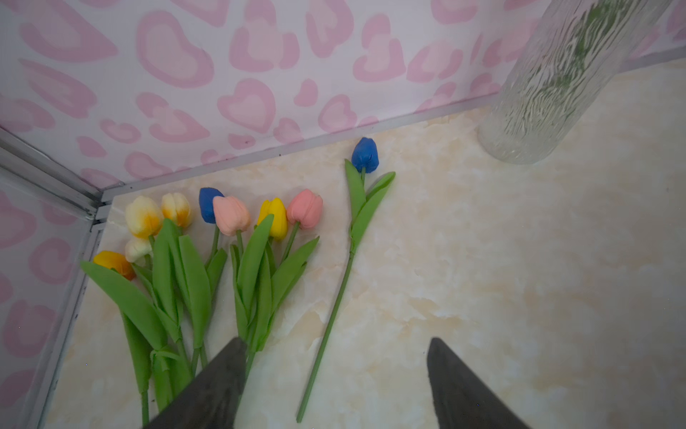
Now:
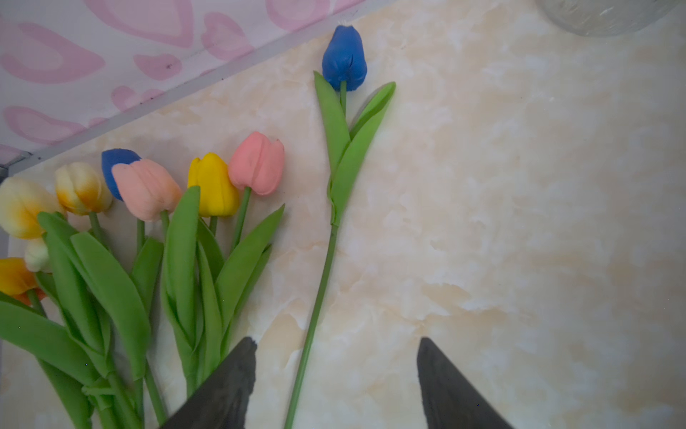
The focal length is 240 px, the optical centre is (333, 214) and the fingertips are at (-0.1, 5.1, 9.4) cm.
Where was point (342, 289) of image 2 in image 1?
[353, 296]
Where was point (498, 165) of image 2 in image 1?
[457, 227]
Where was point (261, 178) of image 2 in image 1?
[309, 217]
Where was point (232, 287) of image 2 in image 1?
[281, 285]
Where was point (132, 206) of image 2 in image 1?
[223, 223]
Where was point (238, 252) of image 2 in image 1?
[286, 262]
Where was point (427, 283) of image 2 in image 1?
[411, 297]
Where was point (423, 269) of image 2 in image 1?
[409, 287]
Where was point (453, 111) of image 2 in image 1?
[430, 193]
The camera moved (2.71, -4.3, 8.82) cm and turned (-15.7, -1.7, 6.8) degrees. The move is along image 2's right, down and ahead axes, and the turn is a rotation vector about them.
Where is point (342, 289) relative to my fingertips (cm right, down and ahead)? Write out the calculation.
Same point in image 1: (353, 296)
Lens distortion: small
Without the rotation = (353, 296) rotated by (15.7, 1.7, -6.8) degrees = (364, 224)
Disparity in y = 224 - 289 = -65 px
Pixels from centre = 224 - 214 = 10 px
Depth = (focal length · move down - pixels from centre · move ahead) / disparity = (240 · (-4.3) - 10 · 8.82) / (-65) = (-1032 - 88.2) / (-65) = -1120.2 / (-65) = 17.2 cm
Right of the camera ≈ 0.6 cm
Down from the camera ≈ 5.1 cm
Offset = (right, down, depth) - fingertips = (0.6, 5.1, 17.2) - (-0.1, 5.1, 9.4) = (0.7, 0.0, 7.8) cm
Between the fingers? no
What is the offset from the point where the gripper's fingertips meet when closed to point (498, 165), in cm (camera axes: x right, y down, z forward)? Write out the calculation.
Same point in image 1: (457, 227)
Lens distortion: small
Without the rotation = (457, 227) rotated by (15.7, 1.7, -6.8) degrees = (467, 144)
Disparity in x = 467 - 498 = -31 px
Pixels from centre = 467 - 333 = 134 px
Depth = (focal length · move right - pixels from centre · move ahead) / disparity = (240 · 2.71 - 134 · 8.82) / (-31) = (650.4 - 1181.88) / (-31) = -531.48 / (-31) = 17.1 cm
Right of the camera ≈ 11.8 cm
Down from the camera ≈ -3.2 cm
Offset = (right, down, depth) - fingertips = (11.8, -3.2, 17.1) - (-0.1, 5.1, 9.4) = (11.9, -8.3, 7.7) cm
Between the fingers? no
